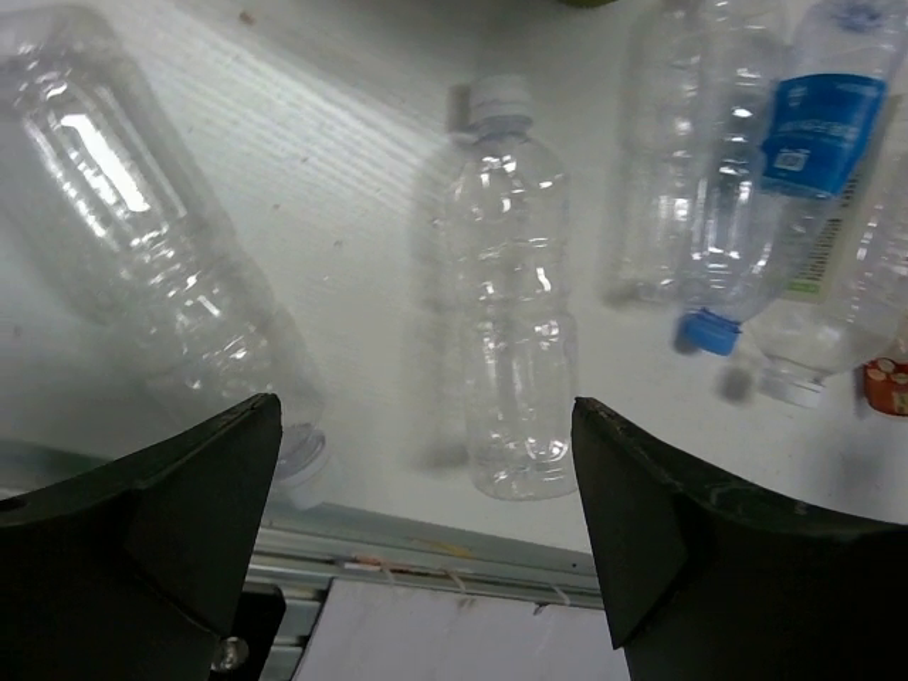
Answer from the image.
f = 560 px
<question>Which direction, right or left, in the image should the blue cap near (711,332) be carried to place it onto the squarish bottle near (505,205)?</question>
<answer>left</answer>
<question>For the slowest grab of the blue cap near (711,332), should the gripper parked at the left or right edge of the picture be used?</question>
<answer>left</answer>
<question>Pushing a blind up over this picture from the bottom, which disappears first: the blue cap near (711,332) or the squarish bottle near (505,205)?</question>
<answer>the blue cap</answer>
